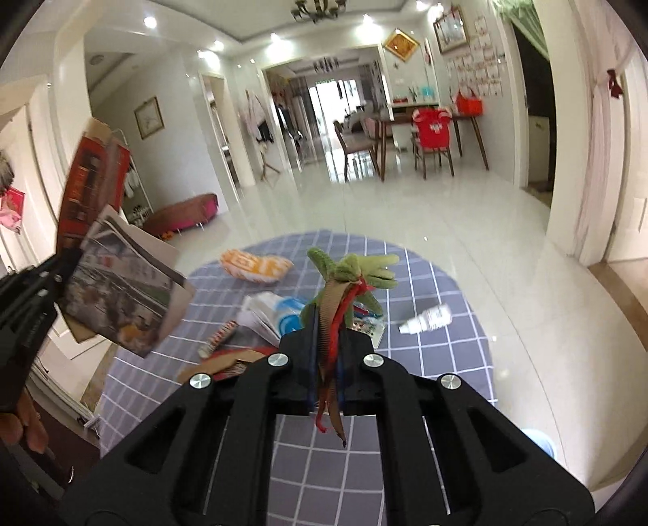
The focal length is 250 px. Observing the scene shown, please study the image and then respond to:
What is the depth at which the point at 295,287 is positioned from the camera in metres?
0.38

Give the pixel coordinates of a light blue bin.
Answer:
(544, 442)

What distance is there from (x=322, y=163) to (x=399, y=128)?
151.9 cm

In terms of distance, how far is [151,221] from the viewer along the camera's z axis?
2.83 m

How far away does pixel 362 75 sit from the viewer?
4287 millimetres

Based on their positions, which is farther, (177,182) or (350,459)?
(177,182)

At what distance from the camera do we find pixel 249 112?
3.65m

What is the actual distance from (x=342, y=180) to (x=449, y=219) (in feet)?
5.60

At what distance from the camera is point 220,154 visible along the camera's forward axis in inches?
117.46

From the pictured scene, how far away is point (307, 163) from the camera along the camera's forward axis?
455.7 centimetres

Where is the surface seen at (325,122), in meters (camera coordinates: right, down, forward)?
(-0.014, -2.626, 4.698)

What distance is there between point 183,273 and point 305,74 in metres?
4.62

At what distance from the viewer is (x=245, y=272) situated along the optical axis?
1.273 feet

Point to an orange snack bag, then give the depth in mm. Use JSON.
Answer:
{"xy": [255, 265], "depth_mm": 385}

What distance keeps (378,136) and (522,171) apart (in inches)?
68.34

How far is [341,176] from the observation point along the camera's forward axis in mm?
3319

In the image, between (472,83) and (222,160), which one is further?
(222,160)

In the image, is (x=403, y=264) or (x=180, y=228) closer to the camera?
(x=403, y=264)

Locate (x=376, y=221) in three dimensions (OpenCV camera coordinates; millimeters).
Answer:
(406, -224, 1988)

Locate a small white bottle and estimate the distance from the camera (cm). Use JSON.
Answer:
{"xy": [429, 318], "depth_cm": 24.2}
